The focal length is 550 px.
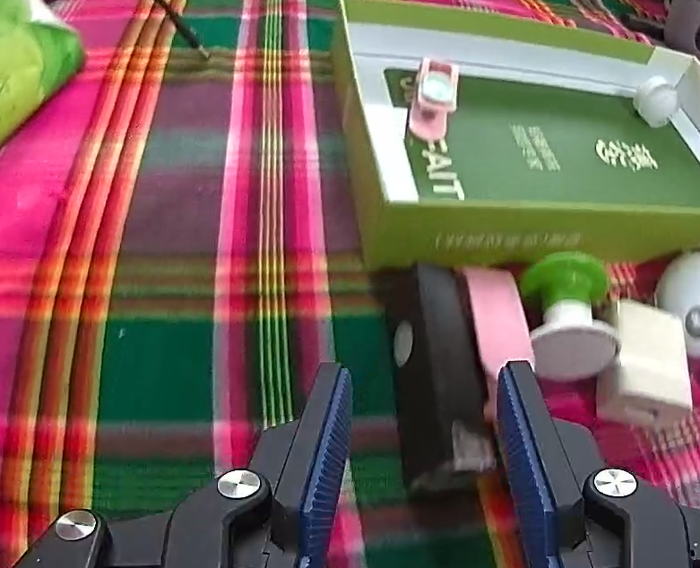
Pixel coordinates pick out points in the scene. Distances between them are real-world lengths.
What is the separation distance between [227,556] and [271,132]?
7.80 inches

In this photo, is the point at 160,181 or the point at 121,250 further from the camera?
the point at 160,181

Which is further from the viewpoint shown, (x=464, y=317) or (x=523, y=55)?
(x=523, y=55)

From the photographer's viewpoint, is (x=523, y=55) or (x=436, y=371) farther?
(x=523, y=55)

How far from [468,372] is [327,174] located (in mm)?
109

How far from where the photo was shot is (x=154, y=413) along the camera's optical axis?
0.515ft

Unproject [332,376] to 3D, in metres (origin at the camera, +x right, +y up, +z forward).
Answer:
(-0.004, -0.019, 0.114)

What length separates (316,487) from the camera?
85 mm

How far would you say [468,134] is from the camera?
25.0 centimetres

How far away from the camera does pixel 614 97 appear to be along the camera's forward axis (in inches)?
11.76

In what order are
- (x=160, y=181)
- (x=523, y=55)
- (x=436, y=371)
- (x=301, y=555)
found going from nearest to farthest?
(x=301, y=555) → (x=436, y=371) → (x=160, y=181) → (x=523, y=55)

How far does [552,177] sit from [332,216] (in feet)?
0.353

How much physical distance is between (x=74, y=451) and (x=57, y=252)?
0.247 ft

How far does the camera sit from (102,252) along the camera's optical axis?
0.187 m

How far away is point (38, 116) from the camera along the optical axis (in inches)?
8.72

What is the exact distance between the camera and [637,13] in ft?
1.353

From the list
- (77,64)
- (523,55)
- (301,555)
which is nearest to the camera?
(301,555)

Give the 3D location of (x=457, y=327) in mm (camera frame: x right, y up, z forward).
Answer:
(31, -13, 159)

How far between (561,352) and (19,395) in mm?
174

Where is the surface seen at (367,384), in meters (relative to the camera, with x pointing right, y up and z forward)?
(0.005, -0.032, 0.173)

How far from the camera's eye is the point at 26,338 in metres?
0.162

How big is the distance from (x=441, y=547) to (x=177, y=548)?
3.84 inches

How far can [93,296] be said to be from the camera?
0.176 meters
